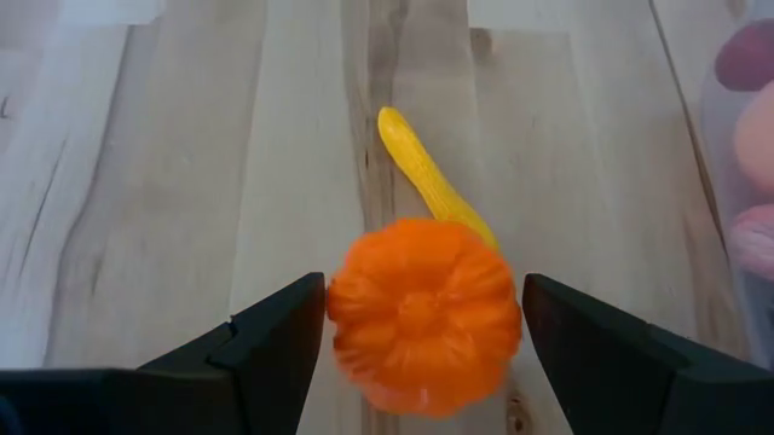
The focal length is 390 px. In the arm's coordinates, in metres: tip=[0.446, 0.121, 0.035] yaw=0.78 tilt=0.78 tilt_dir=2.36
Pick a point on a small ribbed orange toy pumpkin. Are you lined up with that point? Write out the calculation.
Small ribbed orange toy pumpkin: pixel (422, 317)
Where the gripper would land if lowered vertically: (426, 289)
Offset right in the image ≈ -0.002 m
Offset up in the image ≈ -0.011 m
Image right, in the arm's axes = (cos(yaw), sin(yaw)) = (cos(0.78), sin(0.78)) = (0.711, 0.703)
Image up, in the arm's axes = (-sin(yaw), cos(yaw)) = (-0.703, 0.711)
Move = offset right * image right + offset up * image up = -0.002 * (0.711, 0.703) + (-0.011) * (-0.703, 0.711) = (0.006, -0.009) m
Target = tip + move = (0.446, 0.121) + (0.006, -0.009) = (0.452, 0.112) m
Length of the move = sqrt(0.006^2 + (-0.009)^2) = 0.011 m
Lined up (within 0.02 m)? 0.011 < 0.02, so yes
